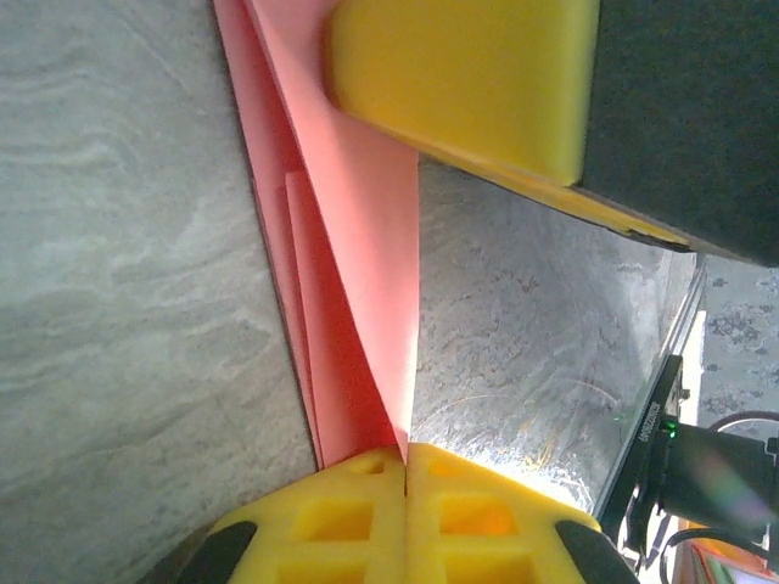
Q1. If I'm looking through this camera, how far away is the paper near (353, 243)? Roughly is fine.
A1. Approximately 0.08m

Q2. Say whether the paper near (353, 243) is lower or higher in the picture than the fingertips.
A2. Higher

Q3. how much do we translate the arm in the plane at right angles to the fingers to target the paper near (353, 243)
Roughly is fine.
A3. 0.01m left and 0.04m up

